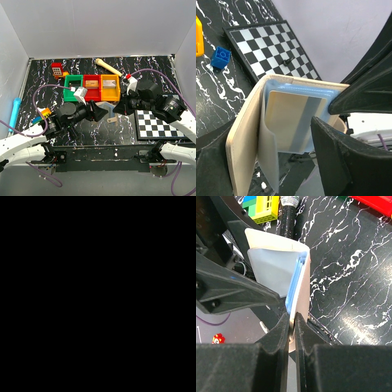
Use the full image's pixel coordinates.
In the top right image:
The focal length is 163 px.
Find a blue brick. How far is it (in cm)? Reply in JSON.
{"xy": [220, 57], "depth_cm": 38.1}
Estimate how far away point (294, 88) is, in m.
0.146
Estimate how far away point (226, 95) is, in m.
0.400
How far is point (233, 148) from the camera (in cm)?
9.3
